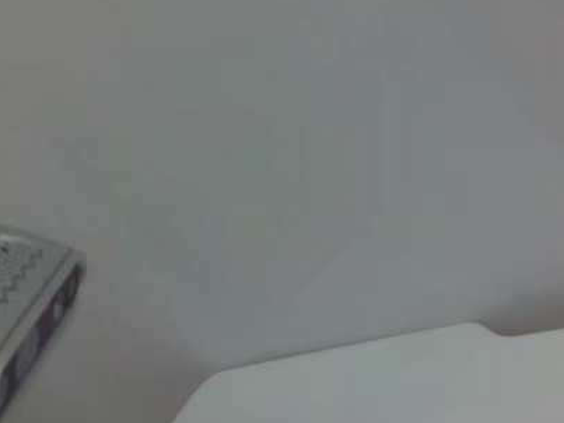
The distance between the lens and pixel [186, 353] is 35.3 inches.
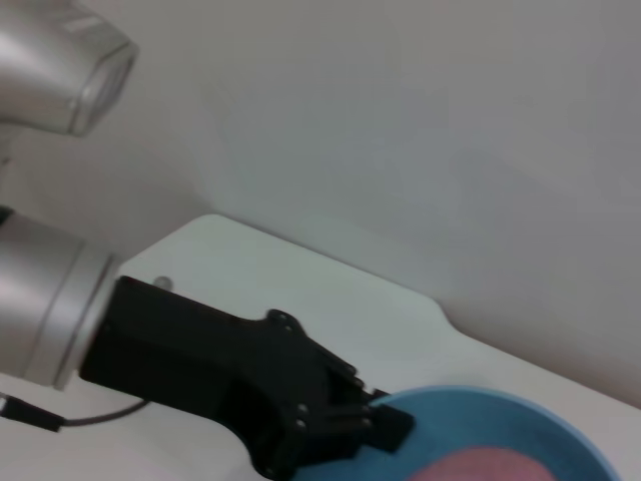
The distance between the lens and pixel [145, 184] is 34.4 inches.
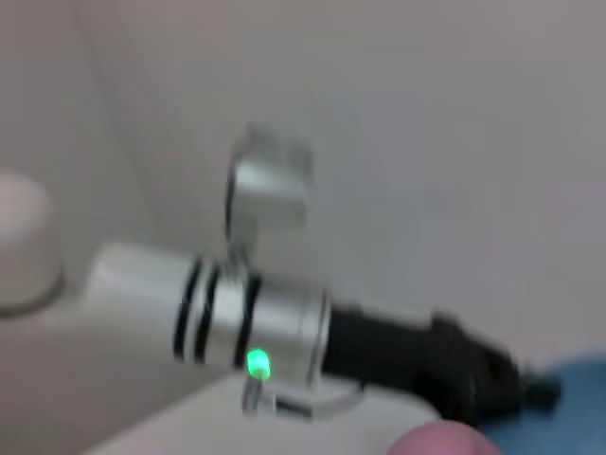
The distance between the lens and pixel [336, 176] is 29.2 inches.
